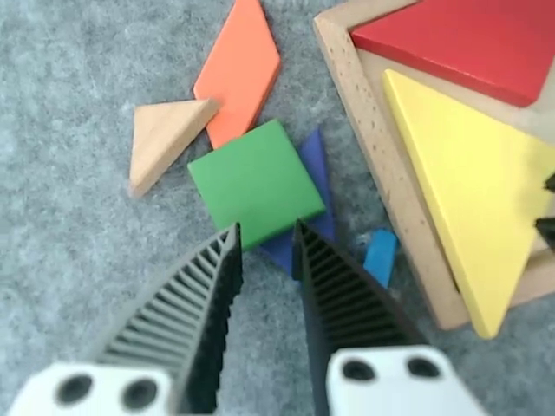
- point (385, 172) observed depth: 15 cm
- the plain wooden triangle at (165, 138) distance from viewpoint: 15 cm
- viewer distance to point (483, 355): 14 cm
